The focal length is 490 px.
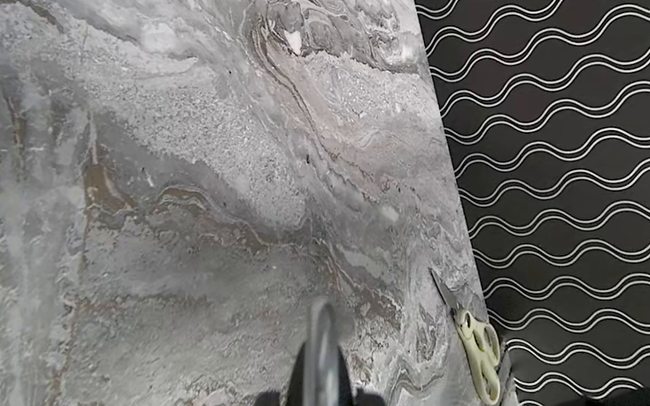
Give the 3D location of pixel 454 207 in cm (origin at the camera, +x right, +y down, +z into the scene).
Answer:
(16.0, 0.2, 61.6)

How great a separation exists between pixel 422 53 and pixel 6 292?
1.705 ft

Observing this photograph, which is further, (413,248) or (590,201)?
(590,201)

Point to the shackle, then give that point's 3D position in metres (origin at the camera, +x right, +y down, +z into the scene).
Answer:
(322, 341), at (-0.001, 0.020, 0.082)

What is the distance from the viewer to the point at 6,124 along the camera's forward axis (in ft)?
0.632

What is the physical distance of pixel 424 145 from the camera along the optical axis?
1.852ft

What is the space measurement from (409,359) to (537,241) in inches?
11.27

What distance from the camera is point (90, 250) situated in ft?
0.715

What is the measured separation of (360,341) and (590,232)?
0.375 m

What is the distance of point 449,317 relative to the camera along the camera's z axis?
0.553m

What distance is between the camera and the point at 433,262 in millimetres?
535

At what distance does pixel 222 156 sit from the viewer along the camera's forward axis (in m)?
0.291

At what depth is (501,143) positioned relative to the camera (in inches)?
25.26

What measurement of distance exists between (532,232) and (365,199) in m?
0.322

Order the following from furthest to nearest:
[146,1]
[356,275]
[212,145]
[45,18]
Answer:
[356,275] → [212,145] → [146,1] → [45,18]

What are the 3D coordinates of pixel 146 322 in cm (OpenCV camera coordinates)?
(-8.3, 5.0, 23.8)

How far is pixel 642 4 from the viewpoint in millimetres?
524

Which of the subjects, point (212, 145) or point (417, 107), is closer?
point (212, 145)
